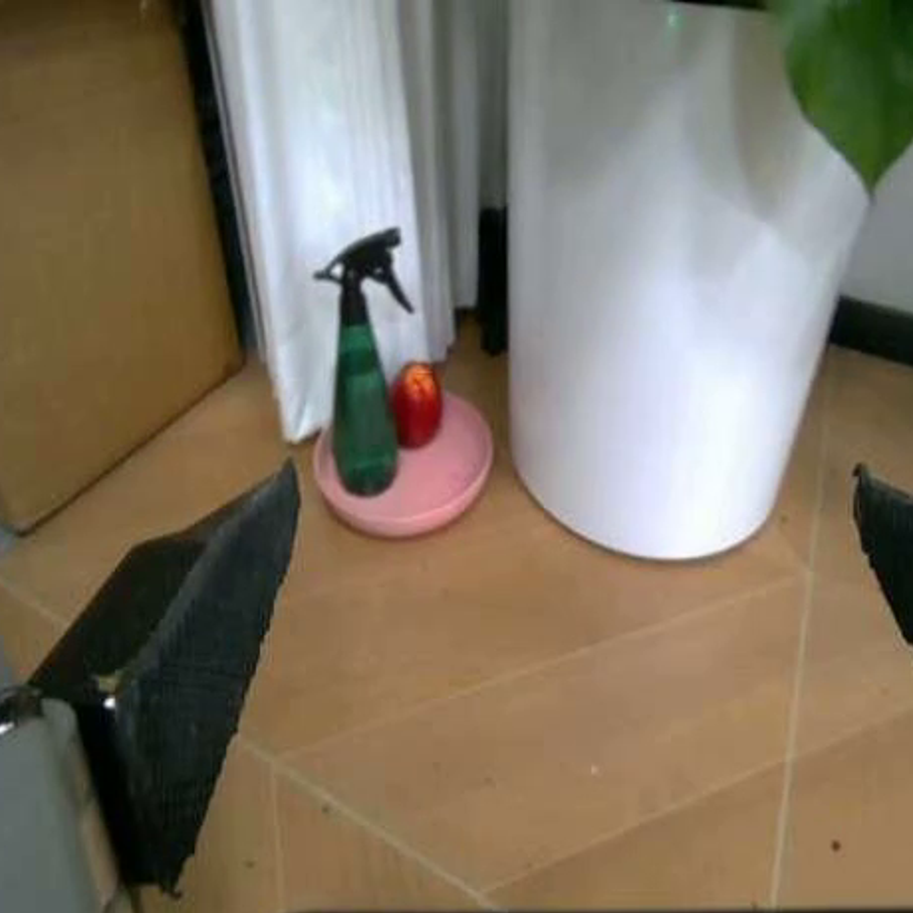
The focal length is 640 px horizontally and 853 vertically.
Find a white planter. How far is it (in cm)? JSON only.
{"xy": [683, 278], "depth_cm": 54.4}
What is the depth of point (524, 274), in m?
0.664
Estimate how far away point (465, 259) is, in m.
0.975
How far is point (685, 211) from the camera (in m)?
0.518
